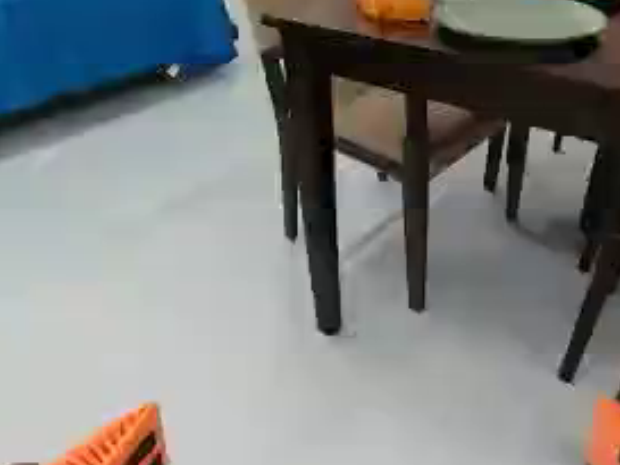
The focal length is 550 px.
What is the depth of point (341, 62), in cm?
88.8
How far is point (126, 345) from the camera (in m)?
1.385
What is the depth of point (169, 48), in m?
2.391
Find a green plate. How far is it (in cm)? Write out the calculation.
Position in the image: (500, 19)
Endpoints: (437, 19), (607, 19)
Size in pixels = 607 − 437 = 170 px
Physical size ≈ 25.5 cm
Distance = focal length × physical size ÷ size in pixels = 550 × 25.5 ÷ 170 = 82.5 cm
